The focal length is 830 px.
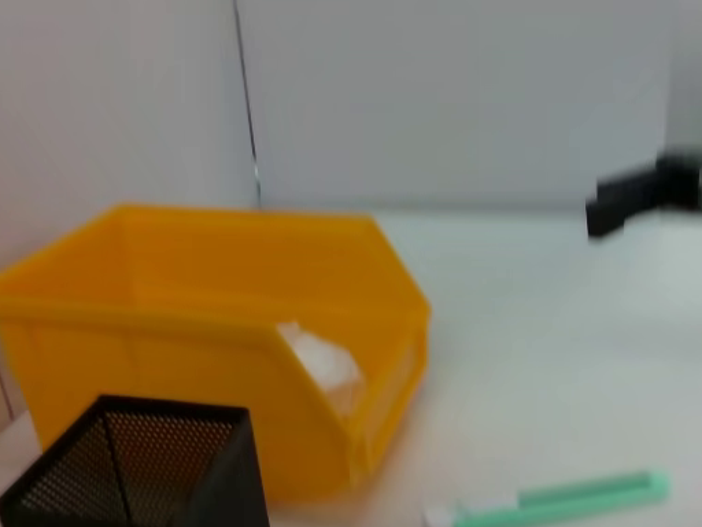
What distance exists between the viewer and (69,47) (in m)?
0.58

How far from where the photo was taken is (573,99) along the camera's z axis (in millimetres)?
750

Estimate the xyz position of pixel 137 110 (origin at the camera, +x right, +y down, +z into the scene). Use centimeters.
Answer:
(-16.9, -12.1, 66.1)

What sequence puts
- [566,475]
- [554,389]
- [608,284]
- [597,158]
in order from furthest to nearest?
[597,158]
[608,284]
[554,389]
[566,475]

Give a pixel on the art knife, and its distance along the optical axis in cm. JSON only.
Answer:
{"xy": [547, 505], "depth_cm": 41.5}

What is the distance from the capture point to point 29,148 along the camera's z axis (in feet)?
1.79

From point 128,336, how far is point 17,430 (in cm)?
17.0

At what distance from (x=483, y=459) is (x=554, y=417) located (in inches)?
2.25

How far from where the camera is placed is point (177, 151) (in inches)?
28.35

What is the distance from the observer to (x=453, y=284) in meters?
0.67

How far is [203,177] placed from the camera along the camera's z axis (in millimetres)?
763

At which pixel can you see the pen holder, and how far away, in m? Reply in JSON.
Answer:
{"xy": [146, 496], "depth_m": 0.375}

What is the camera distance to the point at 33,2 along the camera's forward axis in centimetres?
54.5

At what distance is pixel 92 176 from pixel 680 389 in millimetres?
423

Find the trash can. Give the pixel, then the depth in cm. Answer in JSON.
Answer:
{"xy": [199, 325], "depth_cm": 39.4}

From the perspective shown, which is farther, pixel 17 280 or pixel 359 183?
pixel 359 183

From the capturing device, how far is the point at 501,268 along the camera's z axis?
0.69 metres

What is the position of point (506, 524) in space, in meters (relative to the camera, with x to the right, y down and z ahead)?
(0.076, 0.128, 0.412)

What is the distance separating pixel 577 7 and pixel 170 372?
0.49 m

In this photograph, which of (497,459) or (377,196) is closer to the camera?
(497,459)
